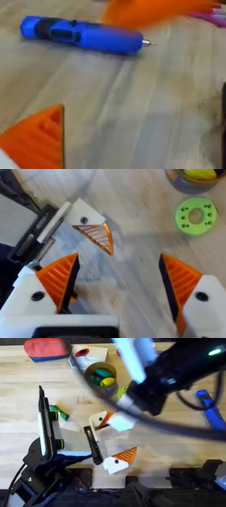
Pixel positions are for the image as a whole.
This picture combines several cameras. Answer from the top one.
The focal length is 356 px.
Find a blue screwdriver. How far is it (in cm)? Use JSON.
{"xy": [83, 33], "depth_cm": 58.2}
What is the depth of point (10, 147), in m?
0.134
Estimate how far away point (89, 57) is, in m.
0.585
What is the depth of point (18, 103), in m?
0.469
